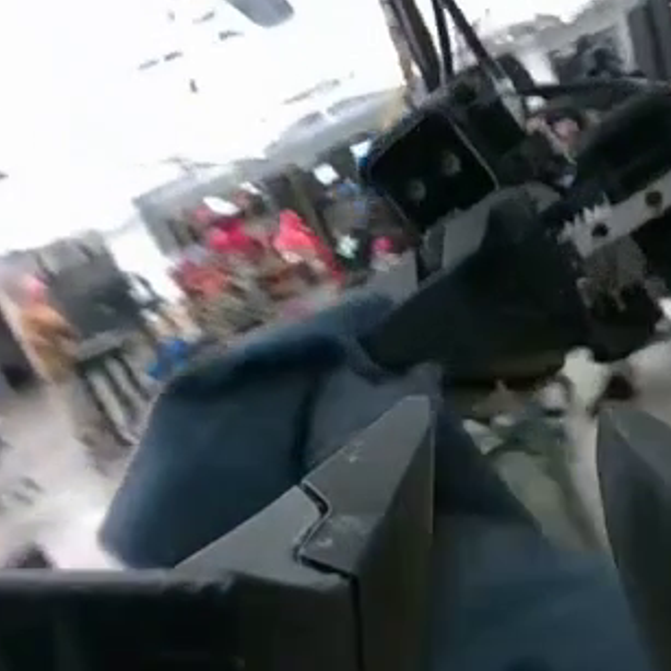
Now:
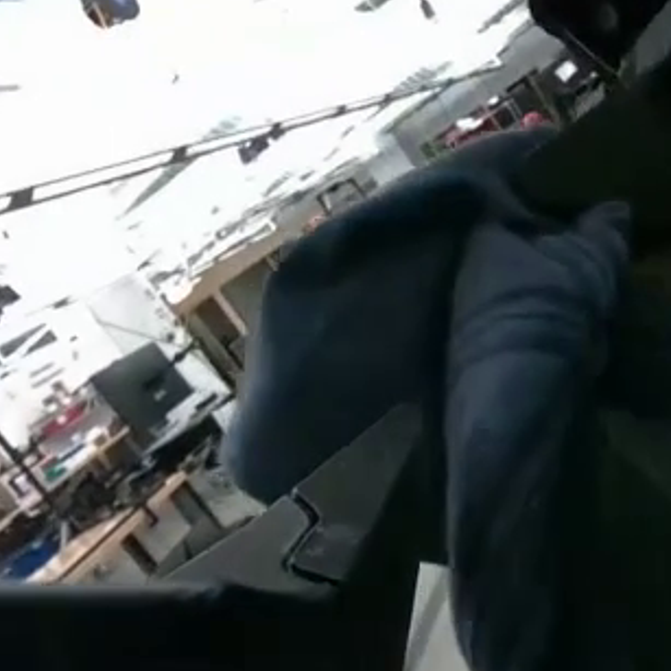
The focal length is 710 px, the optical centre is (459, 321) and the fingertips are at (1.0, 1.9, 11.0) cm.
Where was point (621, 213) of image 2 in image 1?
[436, 370]
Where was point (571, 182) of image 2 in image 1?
[402, 344]
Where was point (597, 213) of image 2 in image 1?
[420, 368]
